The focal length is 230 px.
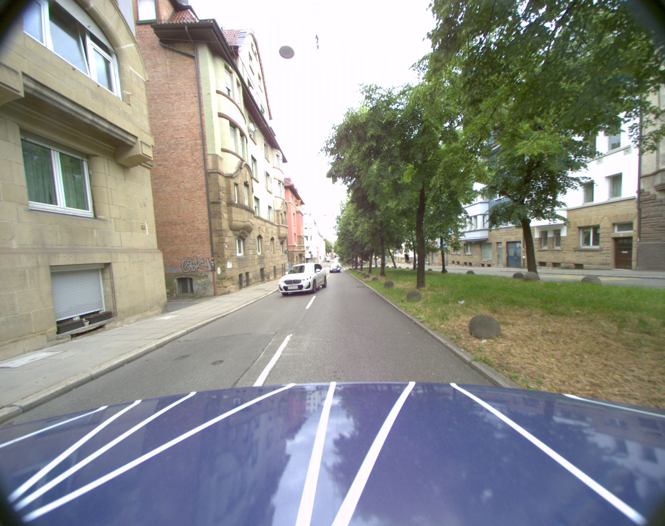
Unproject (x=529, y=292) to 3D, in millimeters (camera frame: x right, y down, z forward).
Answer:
(6491, 899, 7763)

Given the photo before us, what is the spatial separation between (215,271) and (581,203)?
86.1ft

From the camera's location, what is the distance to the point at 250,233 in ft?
56.9

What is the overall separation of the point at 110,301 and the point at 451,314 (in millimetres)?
10474

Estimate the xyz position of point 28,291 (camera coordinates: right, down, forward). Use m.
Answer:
(-6.37, 0.53, 4.87)

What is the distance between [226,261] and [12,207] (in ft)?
28.9

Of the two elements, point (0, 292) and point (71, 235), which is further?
point (71, 235)

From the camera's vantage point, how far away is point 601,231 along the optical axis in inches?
638

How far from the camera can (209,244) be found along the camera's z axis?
44.0ft

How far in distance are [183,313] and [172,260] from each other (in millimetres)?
5800

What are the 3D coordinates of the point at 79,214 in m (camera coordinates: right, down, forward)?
(-7.09, -1.43, 6.50)

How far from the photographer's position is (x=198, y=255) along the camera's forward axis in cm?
1345

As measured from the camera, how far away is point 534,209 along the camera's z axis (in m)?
9.59

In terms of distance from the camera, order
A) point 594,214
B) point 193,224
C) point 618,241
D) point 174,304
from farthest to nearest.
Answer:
point 594,214
point 618,241
point 193,224
point 174,304

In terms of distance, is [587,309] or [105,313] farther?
[105,313]

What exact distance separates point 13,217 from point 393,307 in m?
9.57

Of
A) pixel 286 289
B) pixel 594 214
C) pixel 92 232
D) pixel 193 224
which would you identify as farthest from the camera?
pixel 594 214

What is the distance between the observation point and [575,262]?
1807 centimetres

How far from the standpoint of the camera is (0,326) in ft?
14.6

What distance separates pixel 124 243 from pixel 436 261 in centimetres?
4425

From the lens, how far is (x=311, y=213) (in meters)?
64.2

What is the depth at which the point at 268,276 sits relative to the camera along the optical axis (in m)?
21.5

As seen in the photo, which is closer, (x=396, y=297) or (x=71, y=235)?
(x=71, y=235)
